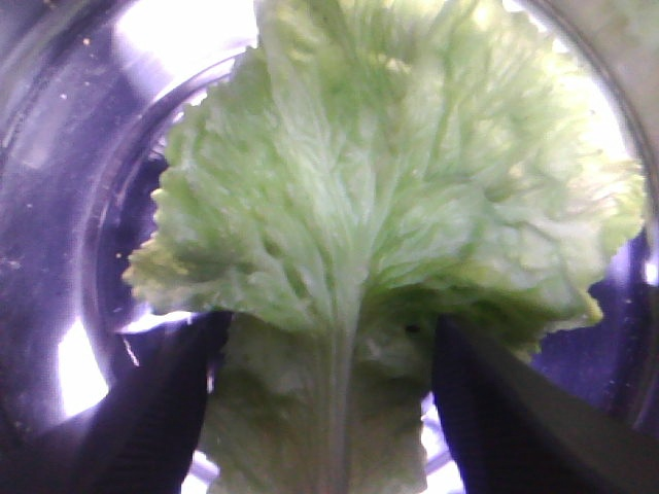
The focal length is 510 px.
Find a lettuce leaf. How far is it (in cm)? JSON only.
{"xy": [396, 164], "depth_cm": 10.9}
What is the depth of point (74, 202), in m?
0.145
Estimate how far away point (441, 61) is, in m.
0.104
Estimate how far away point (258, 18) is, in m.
0.105
